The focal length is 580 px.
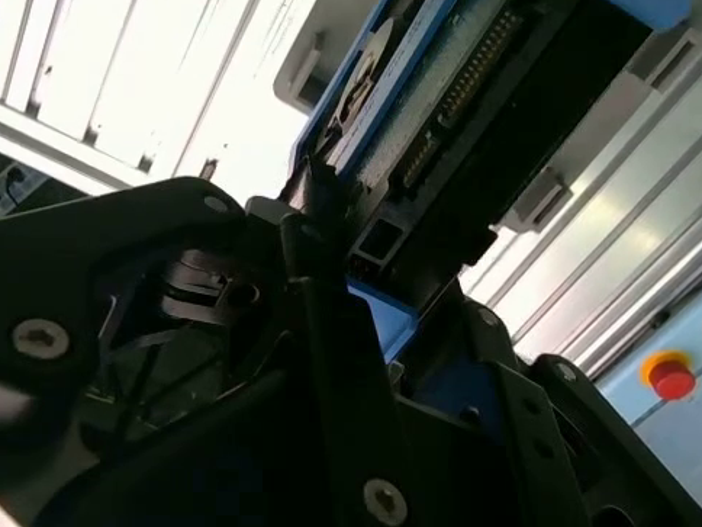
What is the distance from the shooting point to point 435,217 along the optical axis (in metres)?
0.116

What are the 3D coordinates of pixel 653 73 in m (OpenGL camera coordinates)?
(0.174, 0.110, -0.335)

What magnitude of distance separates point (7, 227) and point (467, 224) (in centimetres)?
8.1

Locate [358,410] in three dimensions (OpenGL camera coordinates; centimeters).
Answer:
(0.1, -1.9, -7.6)

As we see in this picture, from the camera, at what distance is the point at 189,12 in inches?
13.54

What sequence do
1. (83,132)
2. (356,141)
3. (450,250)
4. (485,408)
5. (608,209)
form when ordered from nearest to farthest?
(485,408) → (450,250) → (356,141) → (83,132) → (608,209)

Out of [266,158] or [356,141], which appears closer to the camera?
[356,141]

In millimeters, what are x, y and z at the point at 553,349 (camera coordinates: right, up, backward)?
(168, -71, -486)

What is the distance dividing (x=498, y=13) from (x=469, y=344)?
0.203 feet

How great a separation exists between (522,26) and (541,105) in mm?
14

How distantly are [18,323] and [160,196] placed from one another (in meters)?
0.040

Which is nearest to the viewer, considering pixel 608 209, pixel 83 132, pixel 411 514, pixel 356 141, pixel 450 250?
pixel 411 514

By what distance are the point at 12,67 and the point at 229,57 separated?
0.469 ft

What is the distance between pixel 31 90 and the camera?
14.48 inches

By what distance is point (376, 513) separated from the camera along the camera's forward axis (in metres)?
0.063

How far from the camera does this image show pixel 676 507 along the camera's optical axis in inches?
3.69

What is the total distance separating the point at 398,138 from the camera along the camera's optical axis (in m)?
0.122

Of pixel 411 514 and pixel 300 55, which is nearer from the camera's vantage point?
pixel 411 514

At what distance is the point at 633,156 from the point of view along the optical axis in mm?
396

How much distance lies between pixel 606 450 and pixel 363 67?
124 mm

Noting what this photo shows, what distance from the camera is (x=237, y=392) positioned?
0.261ft

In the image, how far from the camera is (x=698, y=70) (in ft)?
1.198

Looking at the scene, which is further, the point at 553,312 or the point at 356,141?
the point at 553,312
